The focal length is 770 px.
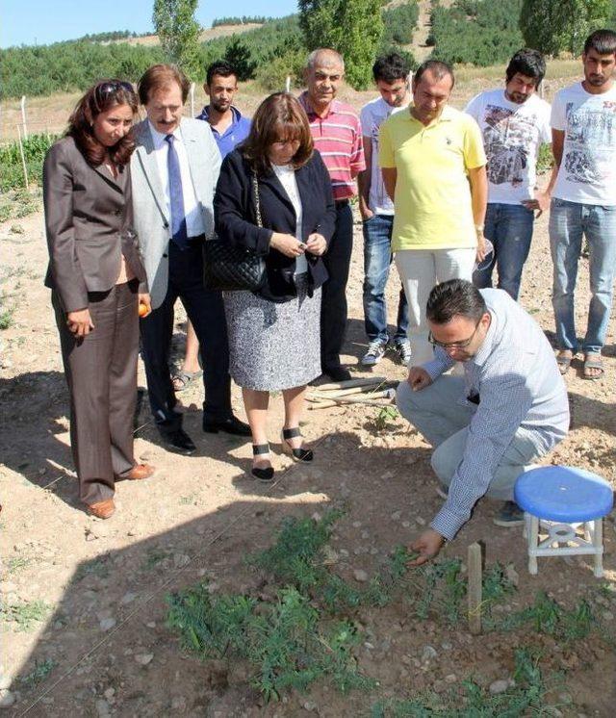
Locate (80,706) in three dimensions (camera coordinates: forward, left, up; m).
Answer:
(2.56, 0.76, -1.16)

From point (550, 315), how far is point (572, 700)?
358cm

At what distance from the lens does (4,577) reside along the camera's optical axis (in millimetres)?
3152

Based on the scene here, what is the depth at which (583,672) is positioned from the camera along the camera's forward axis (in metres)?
2.63

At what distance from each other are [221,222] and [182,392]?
1597 mm

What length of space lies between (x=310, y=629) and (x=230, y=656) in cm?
30

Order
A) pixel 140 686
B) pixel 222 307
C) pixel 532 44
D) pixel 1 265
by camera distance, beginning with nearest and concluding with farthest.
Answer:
pixel 140 686 → pixel 222 307 → pixel 1 265 → pixel 532 44

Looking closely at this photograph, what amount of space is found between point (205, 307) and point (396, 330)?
1825 mm

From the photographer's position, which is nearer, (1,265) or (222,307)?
(222,307)

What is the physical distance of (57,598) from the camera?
3047 millimetres

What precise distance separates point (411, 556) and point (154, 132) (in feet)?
7.24

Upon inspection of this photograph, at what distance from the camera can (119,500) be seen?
12.0 ft

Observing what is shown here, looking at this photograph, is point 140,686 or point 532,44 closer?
point 140,686

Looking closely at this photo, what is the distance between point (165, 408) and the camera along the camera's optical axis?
398cm

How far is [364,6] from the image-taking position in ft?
86.6

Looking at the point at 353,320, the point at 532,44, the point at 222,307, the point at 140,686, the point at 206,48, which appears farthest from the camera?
the point at 206,48

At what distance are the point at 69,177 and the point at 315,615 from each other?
191cm

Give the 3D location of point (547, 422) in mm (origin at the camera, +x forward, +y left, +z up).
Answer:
(3139, -979, -258)

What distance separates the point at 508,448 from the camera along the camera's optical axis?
319 centimetres

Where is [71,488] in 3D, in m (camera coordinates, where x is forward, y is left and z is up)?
(3.78, 1.16, -0.64)

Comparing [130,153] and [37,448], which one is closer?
[130,153]

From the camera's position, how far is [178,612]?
2.66m

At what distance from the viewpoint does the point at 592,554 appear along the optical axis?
313 centimetres
